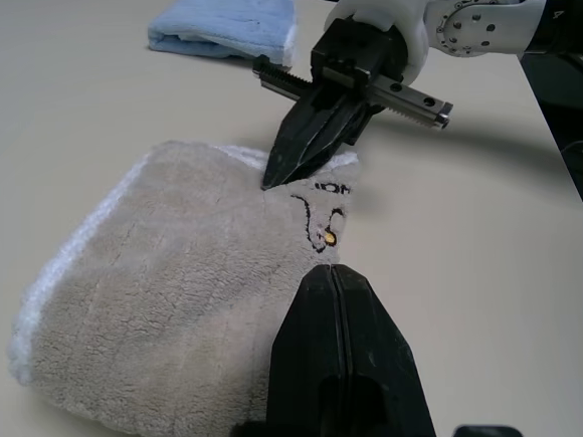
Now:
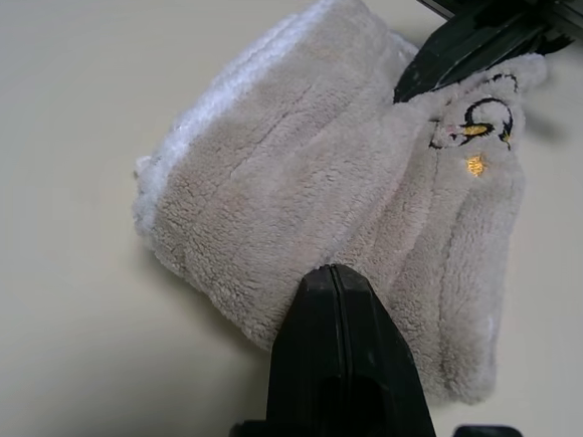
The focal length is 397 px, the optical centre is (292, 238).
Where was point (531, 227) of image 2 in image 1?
hidden
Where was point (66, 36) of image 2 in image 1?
out of view
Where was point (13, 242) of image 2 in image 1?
out of view
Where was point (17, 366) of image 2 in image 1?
out of view
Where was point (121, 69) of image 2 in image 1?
[7, 202]
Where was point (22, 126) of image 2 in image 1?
out of view
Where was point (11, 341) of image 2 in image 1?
out of view
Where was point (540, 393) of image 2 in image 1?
hidden
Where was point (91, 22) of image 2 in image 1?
out of view
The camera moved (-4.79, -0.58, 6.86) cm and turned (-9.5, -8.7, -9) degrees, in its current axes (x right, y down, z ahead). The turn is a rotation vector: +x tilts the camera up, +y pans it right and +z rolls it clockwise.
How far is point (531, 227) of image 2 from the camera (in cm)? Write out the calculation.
In image 1: hidden, so can't triangulate
Depth by eye ≈ 15.4 cm
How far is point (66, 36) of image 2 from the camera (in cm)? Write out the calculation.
In image 1: out of view, so can't triangulate
Depth by eye ≈ 21.5 cm
